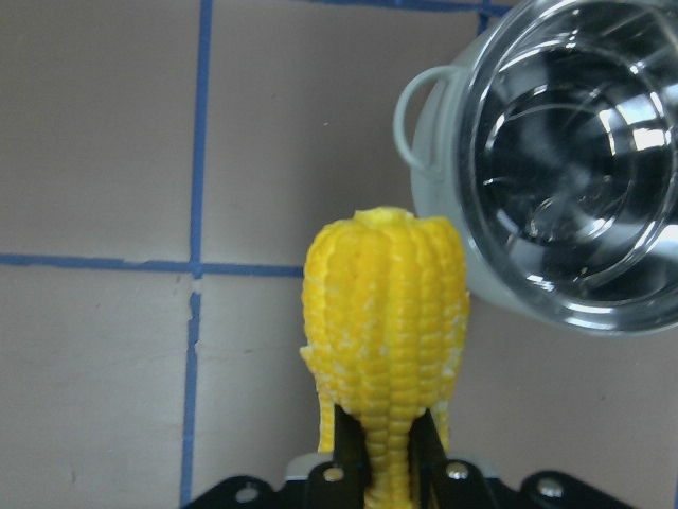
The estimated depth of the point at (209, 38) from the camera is 42.7 centimeters.
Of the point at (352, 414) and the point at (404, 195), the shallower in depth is the point at (352, 414).
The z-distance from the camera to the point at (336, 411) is 14.5 centimeters.
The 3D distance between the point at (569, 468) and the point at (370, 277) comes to 44.7 centimeters.
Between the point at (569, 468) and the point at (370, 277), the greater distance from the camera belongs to the point at (569, 468).
